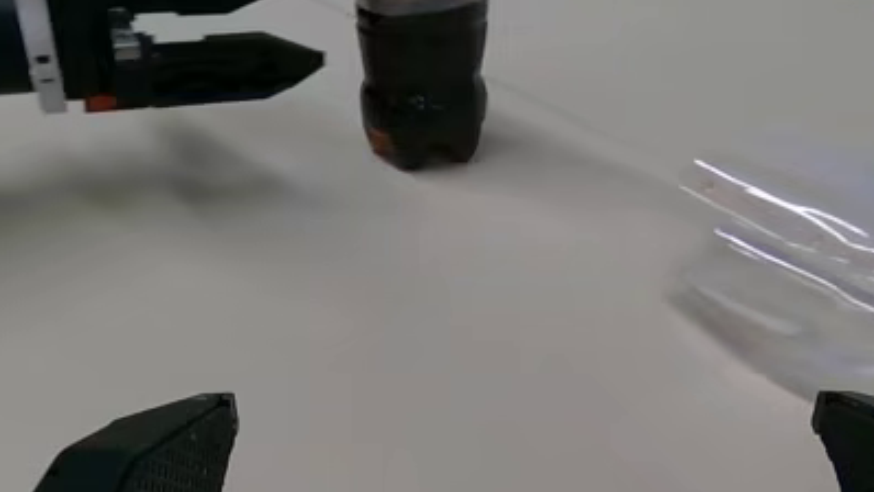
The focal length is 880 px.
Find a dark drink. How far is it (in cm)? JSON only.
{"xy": [422, 31], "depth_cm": 38.1}
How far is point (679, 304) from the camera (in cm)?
34.1
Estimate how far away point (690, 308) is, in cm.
33.8
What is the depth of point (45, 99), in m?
0.36
